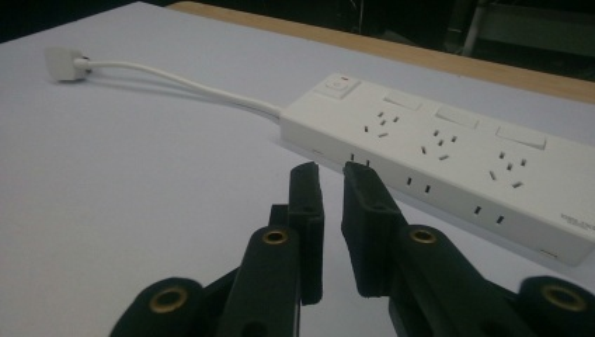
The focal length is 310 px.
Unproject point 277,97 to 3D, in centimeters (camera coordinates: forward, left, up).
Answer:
(31.1, 2.0, 7.2)

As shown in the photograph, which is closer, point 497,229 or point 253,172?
point 497,229

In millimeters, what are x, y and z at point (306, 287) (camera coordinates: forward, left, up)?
(79, -2, -31)

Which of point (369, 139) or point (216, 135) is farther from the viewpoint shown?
point (216, 135)

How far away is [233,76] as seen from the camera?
35.1 cm

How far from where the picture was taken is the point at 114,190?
0.225 metres

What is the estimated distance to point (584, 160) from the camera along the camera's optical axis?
0.632 feet

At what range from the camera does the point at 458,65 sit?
38.6 cm

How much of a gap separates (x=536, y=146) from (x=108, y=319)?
0.278 m

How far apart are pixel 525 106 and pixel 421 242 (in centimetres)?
29.0

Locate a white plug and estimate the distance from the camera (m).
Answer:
[59,63], 0.346 m

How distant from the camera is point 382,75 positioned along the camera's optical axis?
1.096 feet

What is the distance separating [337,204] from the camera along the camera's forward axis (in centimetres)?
20.7

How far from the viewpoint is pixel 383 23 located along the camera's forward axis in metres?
1.752

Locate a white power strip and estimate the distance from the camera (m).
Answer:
(449,150), 0.204 m

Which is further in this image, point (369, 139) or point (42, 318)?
point (369, 139)

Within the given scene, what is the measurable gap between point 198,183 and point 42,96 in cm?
25.4

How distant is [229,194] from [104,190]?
95mm

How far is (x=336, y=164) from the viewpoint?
23.5cm
